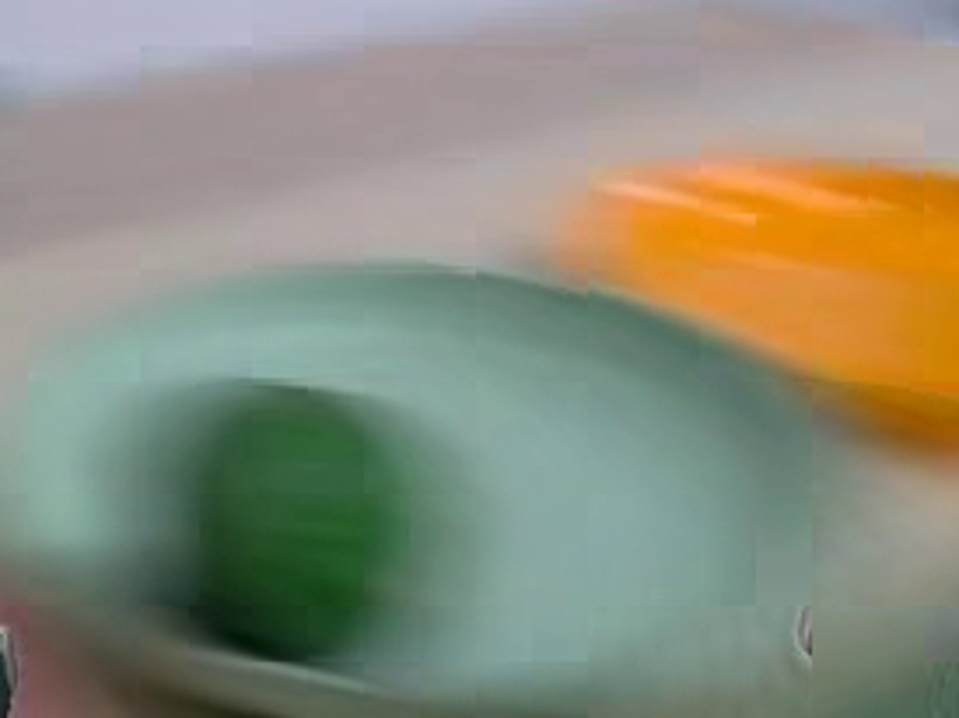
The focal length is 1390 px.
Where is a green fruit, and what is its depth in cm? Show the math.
Location: (299, 471)
Endpoints: (298, 660), (305, 391)
Apparent span = √((305 − 298)² + (660 − 391)²) = 269 px
Real span ≈ 4.9 cm
Distance from the camera = focal length × real span / apparent span = 1390 × 4.9 / 269 = 25.3 cm
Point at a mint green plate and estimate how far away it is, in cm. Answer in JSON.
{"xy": [624, 523], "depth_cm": 31.4}
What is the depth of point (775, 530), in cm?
30.3
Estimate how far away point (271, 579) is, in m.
0.238
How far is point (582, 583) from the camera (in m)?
0.294
